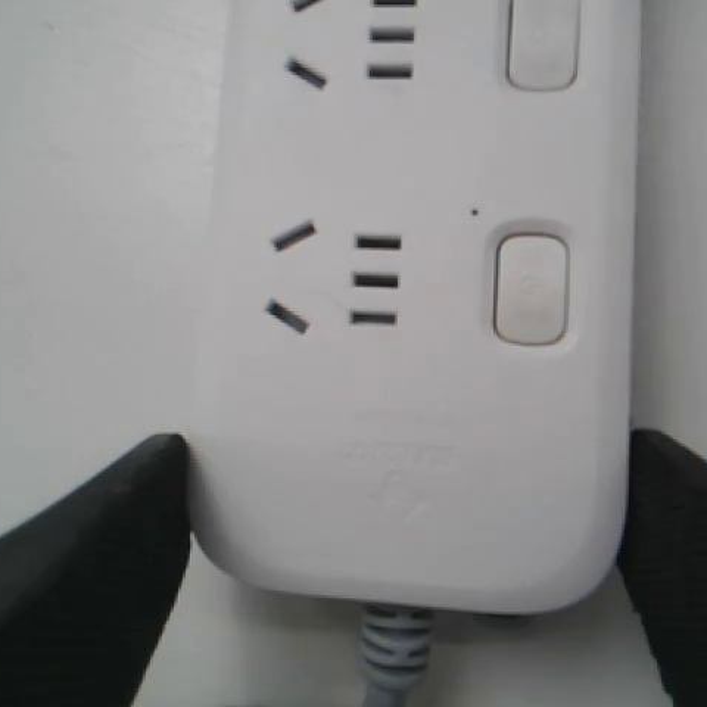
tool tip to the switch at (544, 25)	3 in
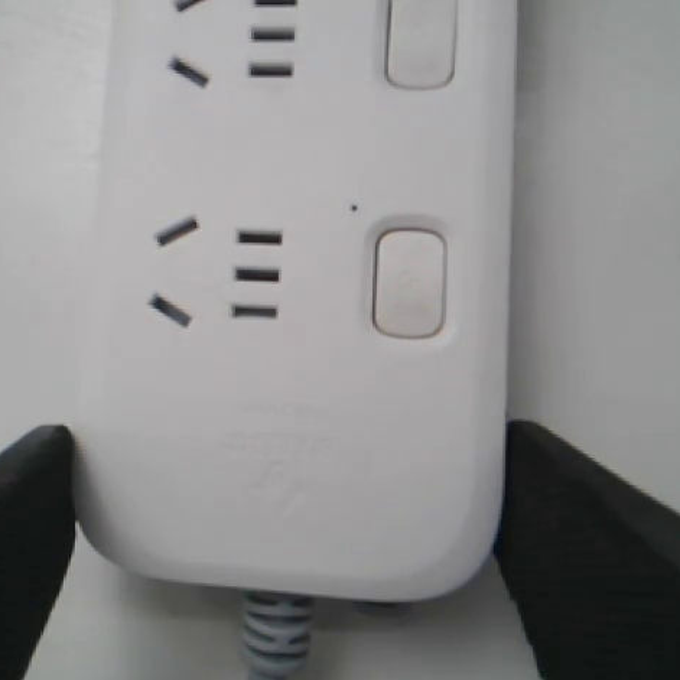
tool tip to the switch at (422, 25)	3 in
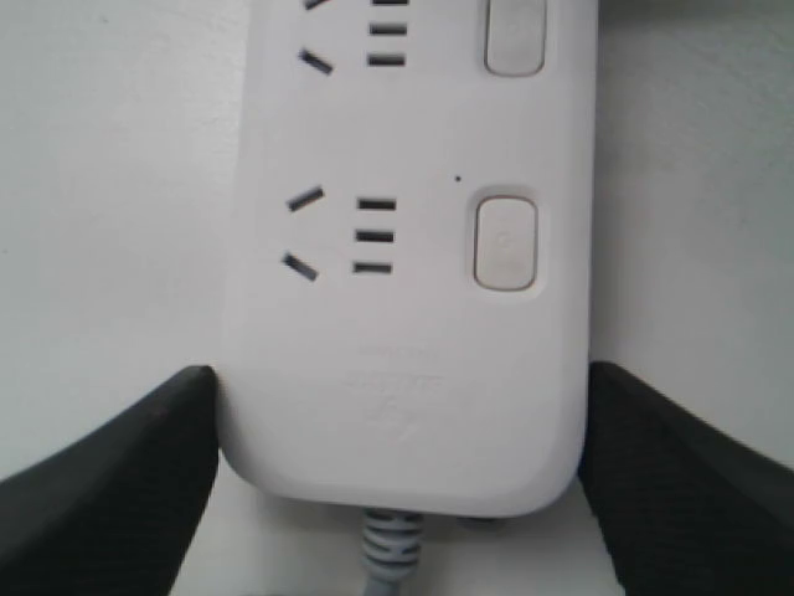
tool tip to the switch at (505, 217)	2 in
